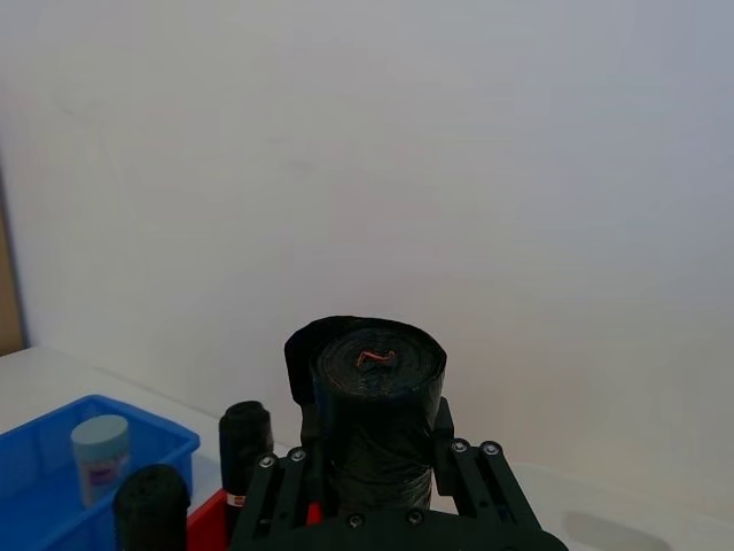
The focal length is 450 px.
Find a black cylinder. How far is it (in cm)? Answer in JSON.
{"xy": [151, 502], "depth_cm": 25.6}
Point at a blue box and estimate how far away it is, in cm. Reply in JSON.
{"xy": [44, 515], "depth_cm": 44.3}
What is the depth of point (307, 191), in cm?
47.0
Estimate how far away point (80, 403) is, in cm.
50.7
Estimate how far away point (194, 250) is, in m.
0.56
